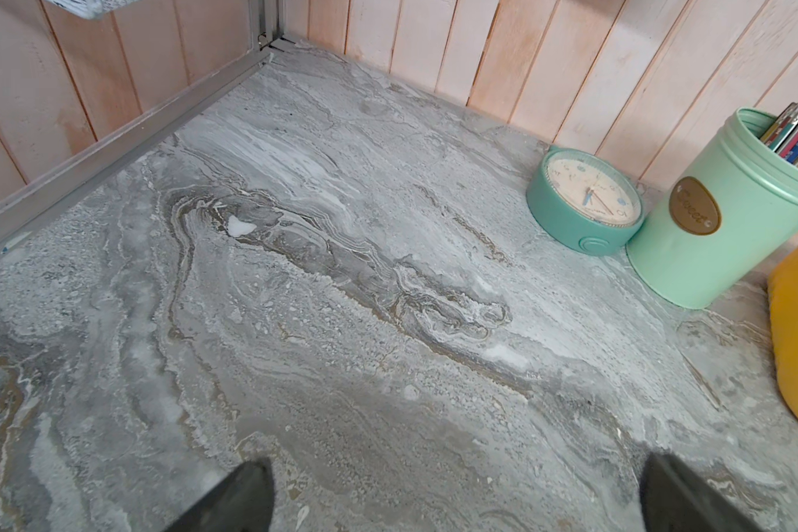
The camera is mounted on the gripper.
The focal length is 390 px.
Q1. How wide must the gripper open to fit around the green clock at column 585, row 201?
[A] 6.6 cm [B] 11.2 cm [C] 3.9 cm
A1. B

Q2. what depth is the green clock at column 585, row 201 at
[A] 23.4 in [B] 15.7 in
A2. B

